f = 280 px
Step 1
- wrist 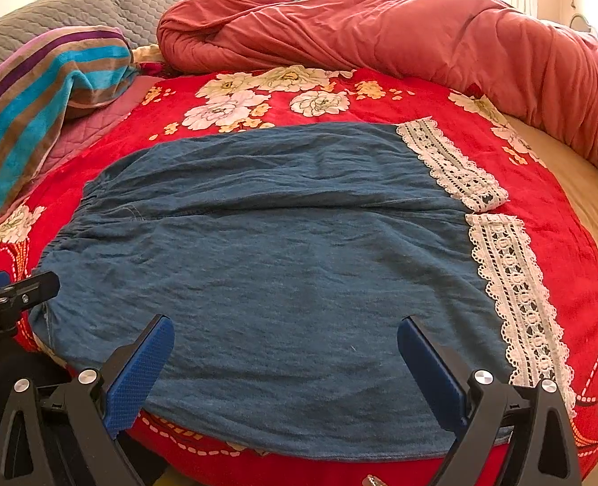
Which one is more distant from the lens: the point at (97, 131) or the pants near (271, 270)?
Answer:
the point at (97, 131)
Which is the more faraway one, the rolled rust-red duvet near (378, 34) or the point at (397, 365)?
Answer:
the rolled rust-red duvet near (378, 34)
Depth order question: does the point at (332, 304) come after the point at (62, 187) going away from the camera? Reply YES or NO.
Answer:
NO
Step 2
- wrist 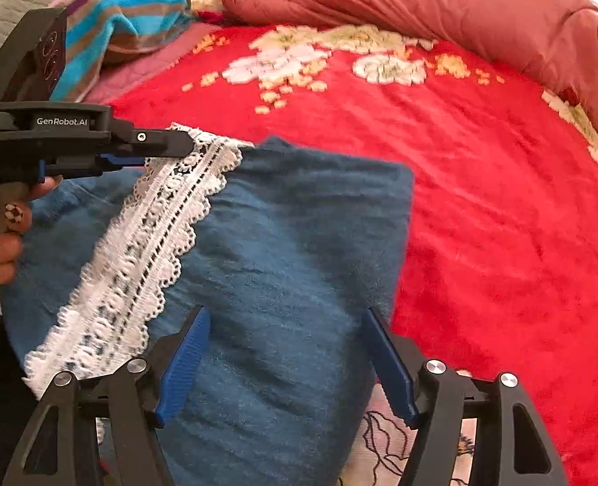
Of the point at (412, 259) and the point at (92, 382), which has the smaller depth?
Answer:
the point at (92, 382)
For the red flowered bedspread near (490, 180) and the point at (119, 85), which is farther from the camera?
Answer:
the point at (119, 85)
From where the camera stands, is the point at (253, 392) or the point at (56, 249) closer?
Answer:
the point at (253, 392)
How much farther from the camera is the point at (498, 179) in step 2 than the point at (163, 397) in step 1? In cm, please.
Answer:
3.9 cm
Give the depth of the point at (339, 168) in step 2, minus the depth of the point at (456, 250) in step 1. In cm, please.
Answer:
-4.8 cm
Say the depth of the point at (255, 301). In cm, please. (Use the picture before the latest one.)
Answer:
roughly 18.4 cm
